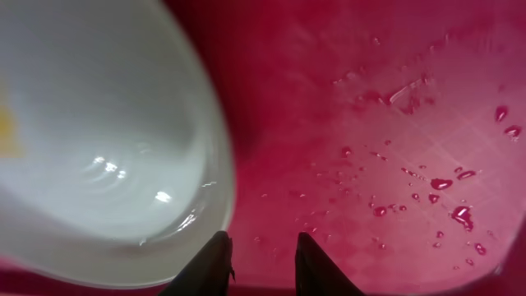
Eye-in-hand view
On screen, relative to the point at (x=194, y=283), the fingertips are higher.
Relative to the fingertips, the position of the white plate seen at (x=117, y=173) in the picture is higher.
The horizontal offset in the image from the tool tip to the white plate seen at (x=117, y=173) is 7.1 centimeters to the left.
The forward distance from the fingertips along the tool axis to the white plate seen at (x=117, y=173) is 4.2 centimeters.
